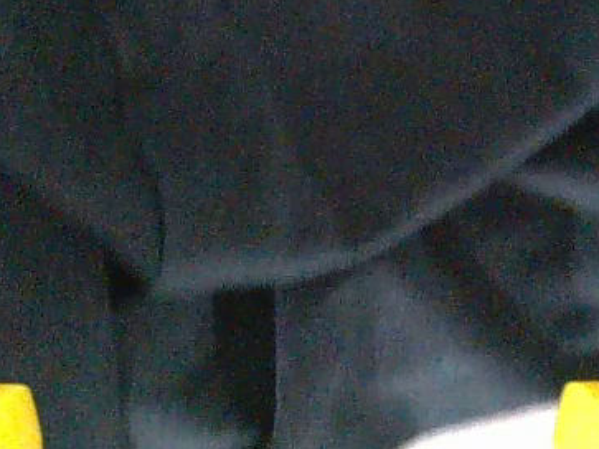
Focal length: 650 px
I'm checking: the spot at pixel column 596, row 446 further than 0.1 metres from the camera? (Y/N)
N

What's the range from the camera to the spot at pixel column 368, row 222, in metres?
0.132 metres

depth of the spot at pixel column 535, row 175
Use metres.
0.141 metres

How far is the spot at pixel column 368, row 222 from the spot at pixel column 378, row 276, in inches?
0.6 inches

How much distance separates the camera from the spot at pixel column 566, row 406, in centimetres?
9.3 centimetres

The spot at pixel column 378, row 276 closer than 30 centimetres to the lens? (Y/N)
Y

